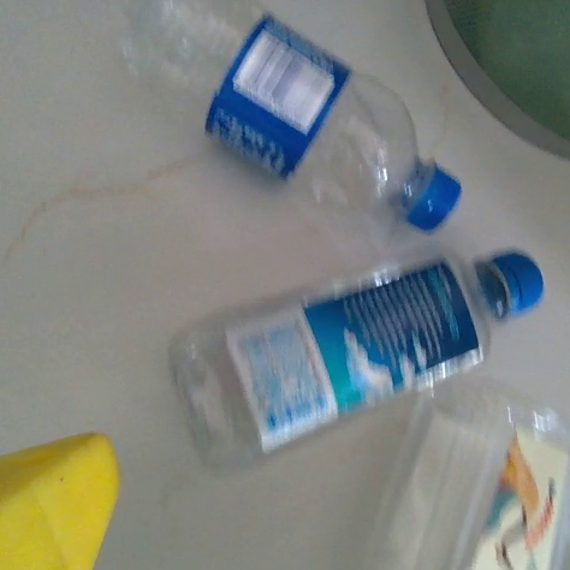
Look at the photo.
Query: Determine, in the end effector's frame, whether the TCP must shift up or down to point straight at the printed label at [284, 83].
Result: up
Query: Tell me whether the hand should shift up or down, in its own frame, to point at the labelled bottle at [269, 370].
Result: down
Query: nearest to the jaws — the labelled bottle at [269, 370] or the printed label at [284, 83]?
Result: labelled bottle
